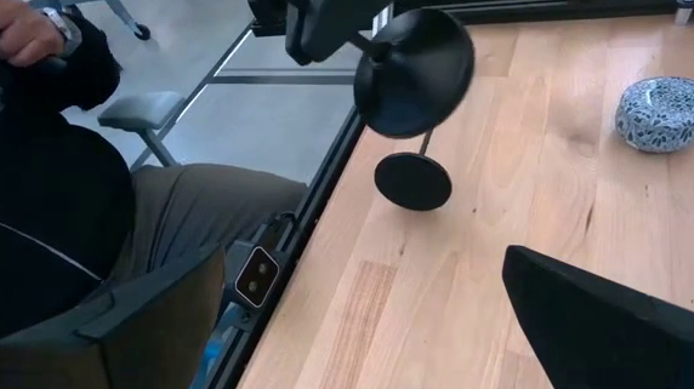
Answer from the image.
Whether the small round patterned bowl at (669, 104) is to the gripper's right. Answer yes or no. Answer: yes
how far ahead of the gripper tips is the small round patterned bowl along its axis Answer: Around 8.5 inches to go.
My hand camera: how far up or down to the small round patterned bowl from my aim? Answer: You need 0.5 inches up.
